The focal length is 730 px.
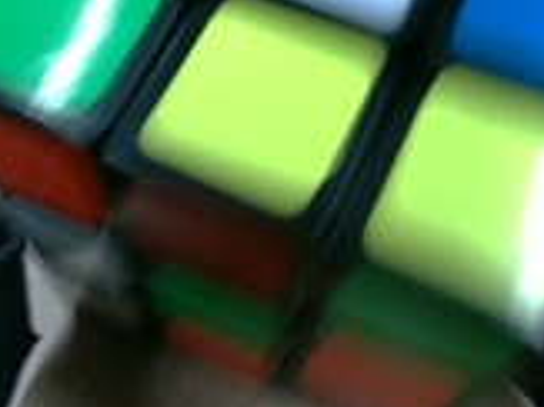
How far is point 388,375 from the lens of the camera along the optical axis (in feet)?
0.251

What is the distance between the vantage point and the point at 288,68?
6.2 centimetres

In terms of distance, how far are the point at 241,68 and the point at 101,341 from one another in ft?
0.194

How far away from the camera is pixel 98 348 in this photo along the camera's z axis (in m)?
0.105

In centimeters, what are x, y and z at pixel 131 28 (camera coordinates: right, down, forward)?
(-1.2, -1.5, 6.2)

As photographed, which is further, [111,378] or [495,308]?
[111,378]

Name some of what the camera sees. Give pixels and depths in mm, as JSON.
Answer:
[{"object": "cube", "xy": [295, 111], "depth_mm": 60}]

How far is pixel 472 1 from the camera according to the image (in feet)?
0.214

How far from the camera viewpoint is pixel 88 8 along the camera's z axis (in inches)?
2.48

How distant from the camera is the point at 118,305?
9.1 centimetres

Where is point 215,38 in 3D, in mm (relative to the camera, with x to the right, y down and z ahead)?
(-5, -14, 63)

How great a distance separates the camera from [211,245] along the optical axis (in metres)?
0.064

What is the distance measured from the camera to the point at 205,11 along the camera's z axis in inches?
2.51

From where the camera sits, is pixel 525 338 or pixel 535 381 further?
pixel 535 381

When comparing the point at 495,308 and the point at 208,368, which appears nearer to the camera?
the point at 495,308

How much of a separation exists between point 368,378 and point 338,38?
0.038m

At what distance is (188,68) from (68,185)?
0.015 metres

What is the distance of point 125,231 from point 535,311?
0.037 m
